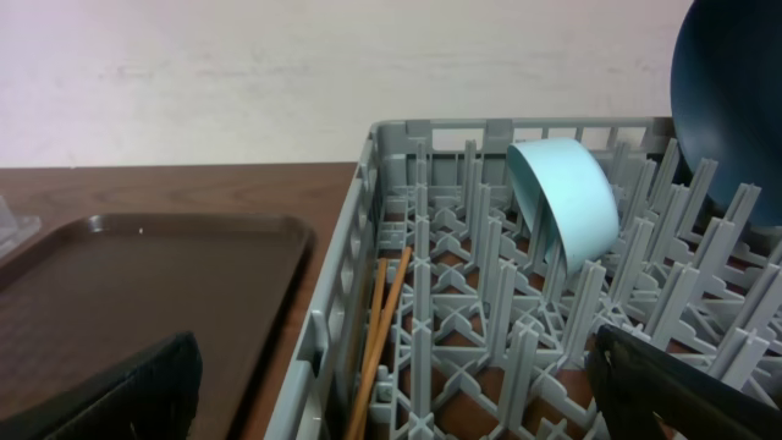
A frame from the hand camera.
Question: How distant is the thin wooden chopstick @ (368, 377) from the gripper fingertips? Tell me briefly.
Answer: The distance separating the thin wooden chopstick @ (368, 377) from the fingertips is 7 in.

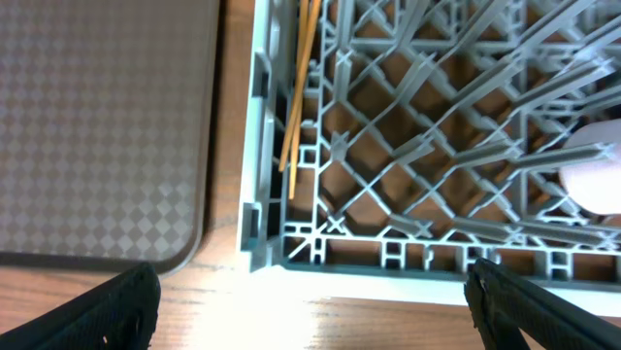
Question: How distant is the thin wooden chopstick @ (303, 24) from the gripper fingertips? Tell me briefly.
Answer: The distance separating the thin wooden chopstick @ (303, 24) from the fingertips is 10 in.

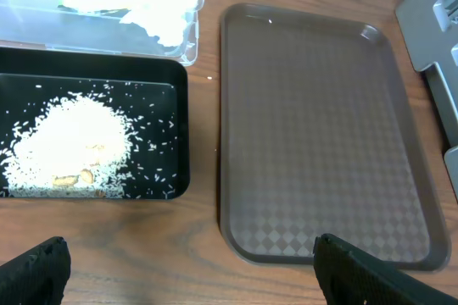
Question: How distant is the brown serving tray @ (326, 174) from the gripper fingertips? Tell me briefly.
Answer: The distance separating the brown serving tray @ (326, 174) from the fingertips is 13 in.

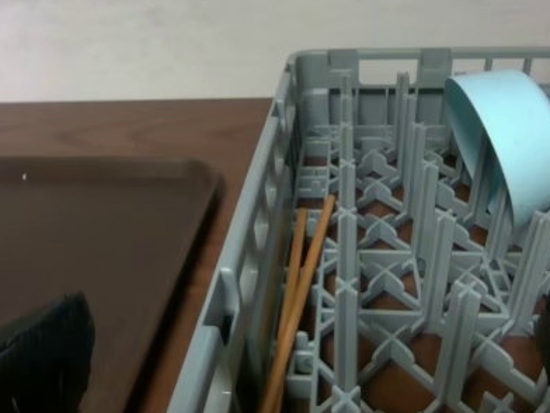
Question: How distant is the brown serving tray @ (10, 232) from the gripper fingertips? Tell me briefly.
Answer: The distance separating the brown serving tray @ (10, 232) from the fingertips is 15 in.

